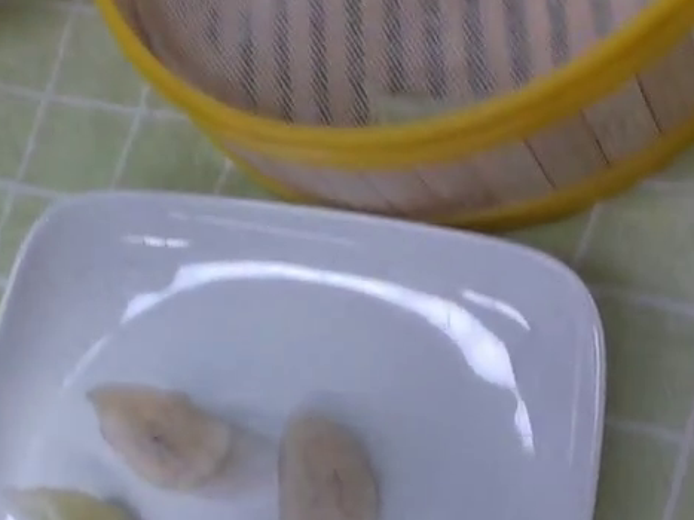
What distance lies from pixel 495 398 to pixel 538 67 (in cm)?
10.7

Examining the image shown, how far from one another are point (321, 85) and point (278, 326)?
84mm

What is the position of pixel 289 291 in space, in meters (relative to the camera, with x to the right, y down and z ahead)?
(-0.020, 0.011, 0.473)

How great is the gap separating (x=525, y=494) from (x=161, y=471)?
122 mm

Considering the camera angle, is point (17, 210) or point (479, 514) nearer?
point (479, 514)

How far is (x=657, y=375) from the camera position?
0.421 metres

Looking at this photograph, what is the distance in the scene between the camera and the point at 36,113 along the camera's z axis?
21.99 inches

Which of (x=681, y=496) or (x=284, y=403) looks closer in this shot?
(x=681, y=496)

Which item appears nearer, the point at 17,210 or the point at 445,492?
the point at 445,492

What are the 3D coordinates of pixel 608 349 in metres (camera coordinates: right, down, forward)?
(0.083, 0.029, 0.430)

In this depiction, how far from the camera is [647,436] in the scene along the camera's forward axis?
1.365 ft

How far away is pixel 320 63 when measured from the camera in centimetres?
47.7

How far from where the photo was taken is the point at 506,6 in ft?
1.496

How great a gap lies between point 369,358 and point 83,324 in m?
0.118

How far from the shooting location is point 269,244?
474 millimetres

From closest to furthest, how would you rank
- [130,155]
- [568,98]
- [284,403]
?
1. [568,98]
2. [284,403]
3. [130,155]

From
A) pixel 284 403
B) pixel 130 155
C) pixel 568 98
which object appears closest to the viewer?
pixel 568 98

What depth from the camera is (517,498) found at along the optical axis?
1.372 ft

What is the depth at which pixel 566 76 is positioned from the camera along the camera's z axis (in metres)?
0.386

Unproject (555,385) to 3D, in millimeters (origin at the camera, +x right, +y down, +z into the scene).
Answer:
(64, 39, 418)

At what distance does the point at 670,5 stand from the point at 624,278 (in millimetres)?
92

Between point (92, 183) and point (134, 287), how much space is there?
0.192ft

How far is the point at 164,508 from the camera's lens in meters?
0.465
